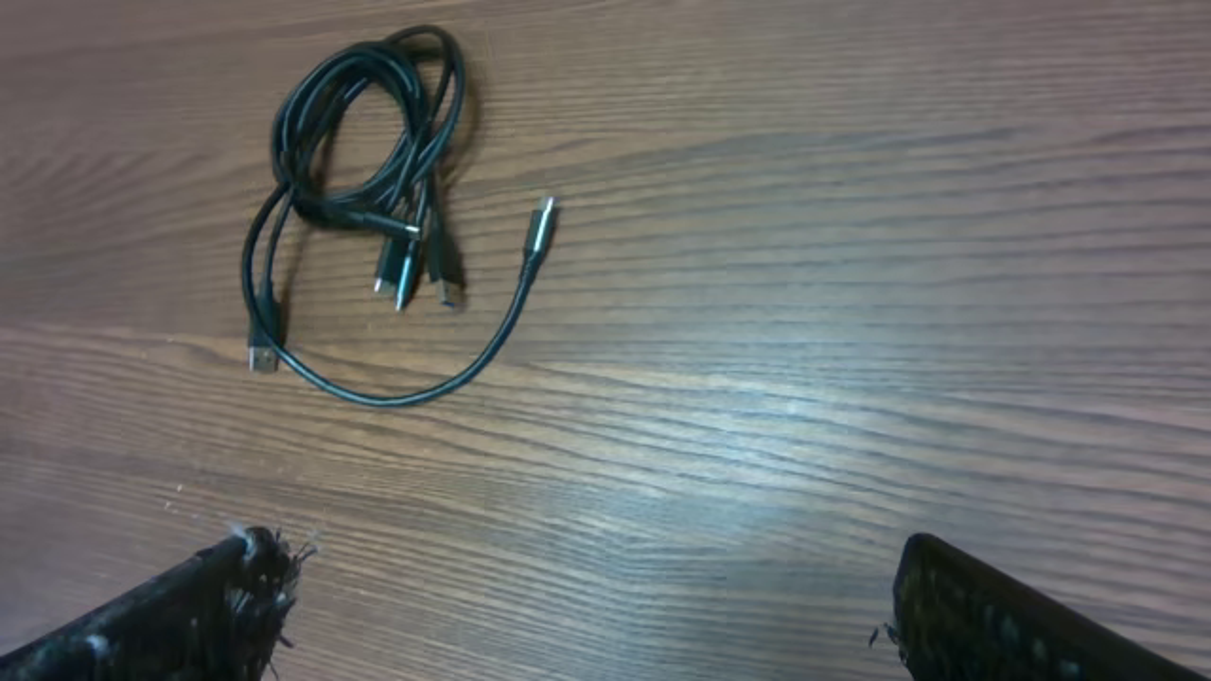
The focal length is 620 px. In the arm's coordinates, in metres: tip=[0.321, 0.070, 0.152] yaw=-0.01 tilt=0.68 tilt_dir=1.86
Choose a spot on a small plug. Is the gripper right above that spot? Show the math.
Small plug: at (262, 356)
Going straight down, the gripper lands at: (698, 507)
Gap right in the image ≈ -0.235 m
Gap up in the image ≈ 0.075 m
Image right, in the arm's axes = (cos(yaw), sin(yaw)) = (cos(-0.01), sin(-0.01)) = (1.000, -0.010)
Image up, in the arm's axes = (-sin(yaw), cos(yaw)) = (0.010, 1.000)
Move = gap right × image right + gap up × image up = -0.235 × (1.000, -0.010) + 0.075 × (0.010, 1.000) = (-0.234, 0.077) m
Target = tip + move = (0.321, 0.070) + (-0.234, 0.077) = (0.087, 0.147) m
Distance to move = √((-0.234)² + 0.077²) = 0.246 m
Lined up (within 0.02 m)? 0.246 ≥ 0.02, so no
